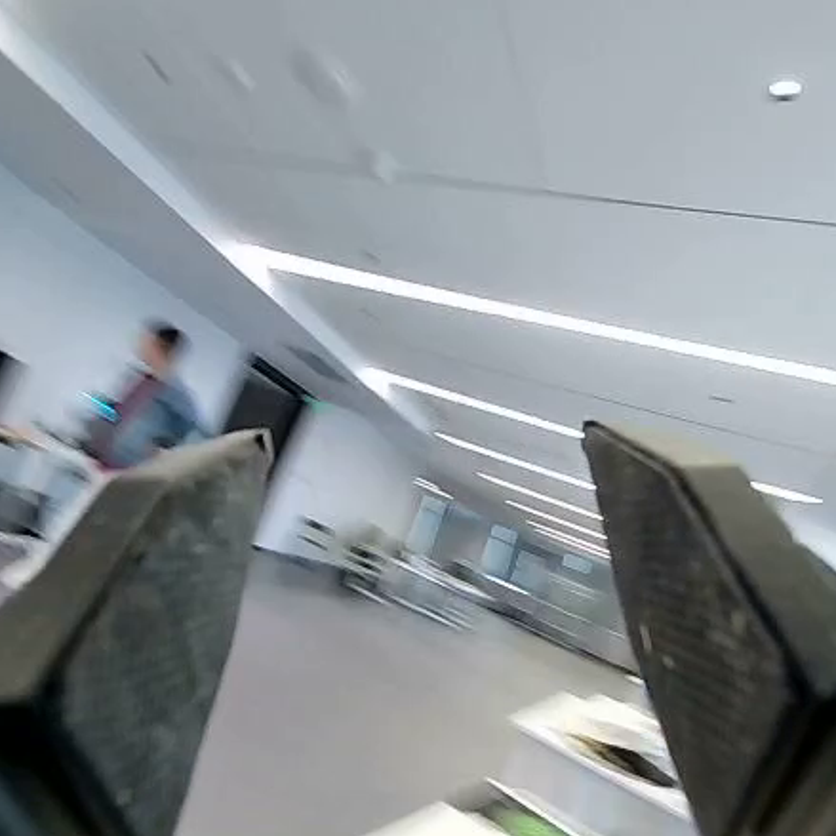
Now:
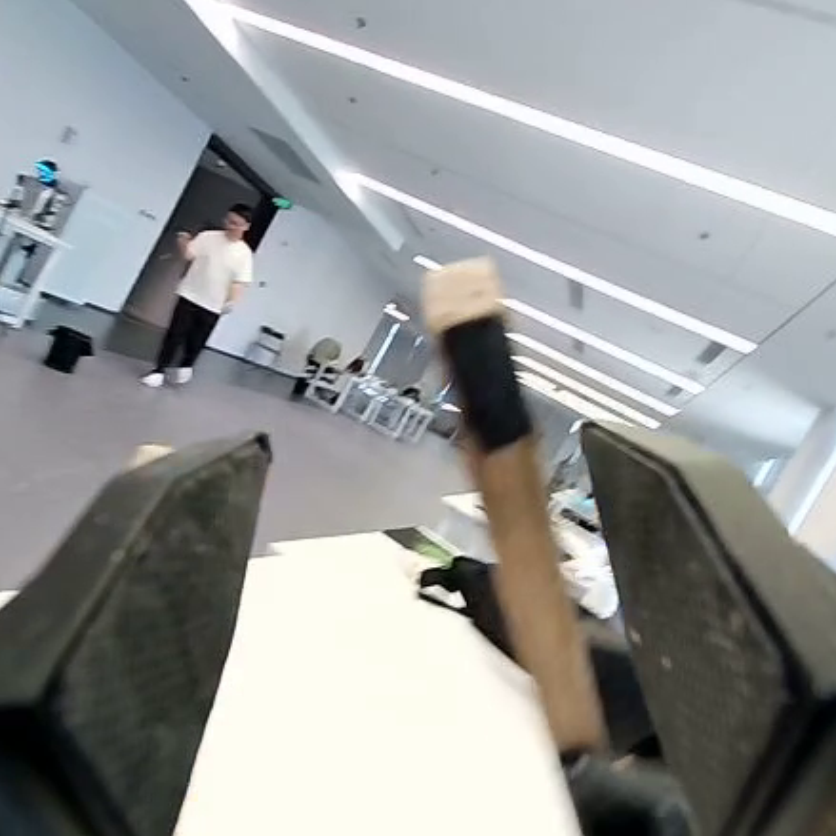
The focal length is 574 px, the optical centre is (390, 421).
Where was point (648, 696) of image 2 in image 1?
on the gripper
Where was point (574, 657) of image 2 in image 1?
out of view
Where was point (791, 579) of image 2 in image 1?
on the gripper
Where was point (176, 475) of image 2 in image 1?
on the gripper
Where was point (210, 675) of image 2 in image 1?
on the gripper
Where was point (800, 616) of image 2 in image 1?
on the gripper
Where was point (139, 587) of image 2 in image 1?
on the gripper
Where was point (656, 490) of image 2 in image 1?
on the gripper
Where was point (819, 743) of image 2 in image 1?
on the gripper
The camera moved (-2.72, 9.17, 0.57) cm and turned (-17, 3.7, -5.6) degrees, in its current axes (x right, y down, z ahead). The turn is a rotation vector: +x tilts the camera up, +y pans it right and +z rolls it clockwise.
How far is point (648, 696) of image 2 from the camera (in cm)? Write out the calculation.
Match in image 1: it moves with the camera, so can't triangulate
Depth ~ 7.8 cm
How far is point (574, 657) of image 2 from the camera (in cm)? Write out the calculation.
Match in image 1: out of view, so can't triangulate
Depth ~ 12.1 cm
